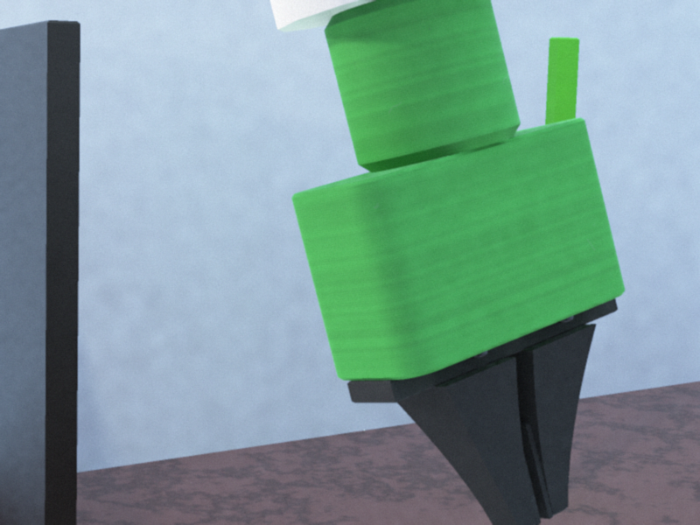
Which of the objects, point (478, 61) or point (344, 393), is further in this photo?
point (344, 393)

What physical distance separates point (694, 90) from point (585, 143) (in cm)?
436.5

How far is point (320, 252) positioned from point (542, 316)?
6.4cm

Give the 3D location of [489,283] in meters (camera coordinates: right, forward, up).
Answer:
(0.037, 0.385, -0.005)

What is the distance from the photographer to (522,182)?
1.295 feet

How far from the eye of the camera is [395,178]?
368 millimetres

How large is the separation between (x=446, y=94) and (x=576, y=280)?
67mm

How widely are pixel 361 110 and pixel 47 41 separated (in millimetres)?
1810

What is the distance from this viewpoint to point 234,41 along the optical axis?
11.814 feet

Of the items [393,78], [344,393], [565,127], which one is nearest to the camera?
[393,78]

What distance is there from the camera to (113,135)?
3.436 m

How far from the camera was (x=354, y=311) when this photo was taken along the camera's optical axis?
1.245 feet

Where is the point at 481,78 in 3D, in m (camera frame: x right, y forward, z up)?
(0.035, 0.383, 0.049)

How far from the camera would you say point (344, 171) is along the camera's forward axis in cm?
384.7

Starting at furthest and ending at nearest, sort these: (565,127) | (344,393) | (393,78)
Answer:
(344,393) → (565,127) → (393,78)

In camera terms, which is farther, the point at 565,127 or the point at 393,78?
the point at 565,127

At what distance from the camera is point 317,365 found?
387.2cm

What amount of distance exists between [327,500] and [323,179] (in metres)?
0.907

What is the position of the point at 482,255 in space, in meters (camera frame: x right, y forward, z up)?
(0.035, 0.384, 0.002)

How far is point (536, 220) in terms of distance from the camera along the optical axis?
0.397 m

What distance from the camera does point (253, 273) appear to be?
3.716m

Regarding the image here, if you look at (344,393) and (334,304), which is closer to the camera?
(334,304)
